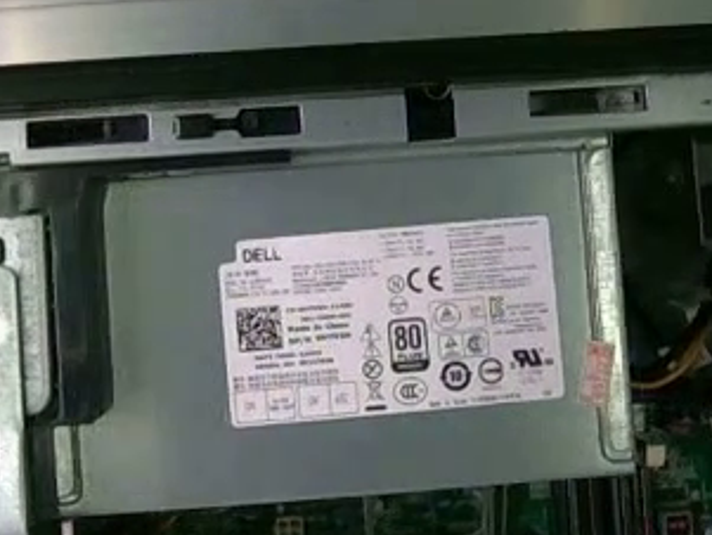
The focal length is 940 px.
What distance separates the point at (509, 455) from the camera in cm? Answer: Judging by eye, the point at (509, 455) is 22.3 centimeters from the camera.
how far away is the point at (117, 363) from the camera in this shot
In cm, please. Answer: From the viewpoint of this photo, the point at (117, 363) is 21.1 centimeters away.
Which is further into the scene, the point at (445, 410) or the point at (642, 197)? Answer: Of the point at (445, 410) and the point at (642, 197), the one farther from the camera is the point at (642, 197).
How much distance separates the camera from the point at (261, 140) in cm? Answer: The point at (261, 140) sits 20.6 centimeters from the camera.
